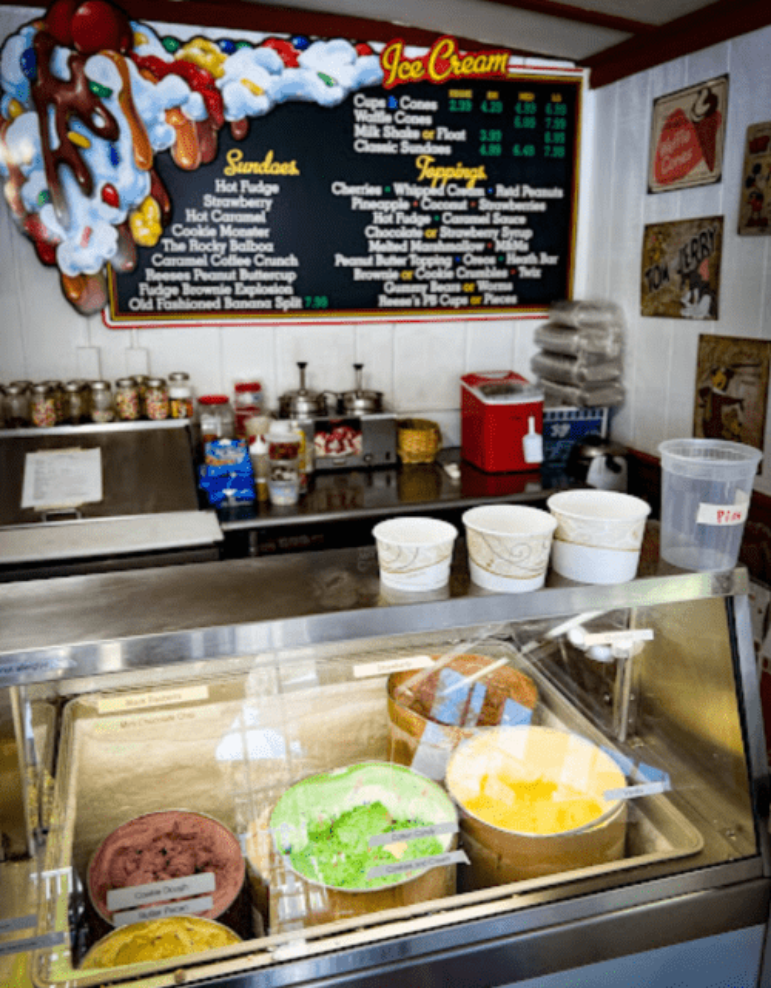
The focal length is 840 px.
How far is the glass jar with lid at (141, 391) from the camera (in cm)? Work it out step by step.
Opposite edges: (141, 375), (140, 418)
True size ≈ 17.0 cm
Apparent size = √((141 − 140)² + (418 − 375)²) = 43 px
Distance from the camera = focal length × true size / apparent size = 840 × 17.0 / 43 = 332.1 cm
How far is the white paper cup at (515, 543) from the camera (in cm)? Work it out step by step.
Opposite edges: (461, 521), (556, 521)
True size ≈ 14.5 cm
Apparent size = 556 − 461 = 95 px
Distance from the camera = focal length × true size / apparent size = 840 × 14.5 / 95 = 128.2 cm
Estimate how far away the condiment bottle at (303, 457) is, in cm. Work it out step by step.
Opposite edges: (298, 420), (307, 492)
True size ≈ 28.7 cm
Apparent size = √((307 − 298)² + (492 − 420)²) = 73 px
Distance from the camera = focal length × true size / apparent size = 840 × 28.7 / 73 = 330.2 cm
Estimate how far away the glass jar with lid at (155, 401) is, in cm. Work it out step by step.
Opposite edges: (155, 377), (158, 420)
True size ≈ 16.5 cm
Apparent size = √((158 − 155)² + (420 − 377)²) = 43 px
Distance from the camera = focal length × true size / apparent size = 840 × 16.5 / 43 = 322.3 cm
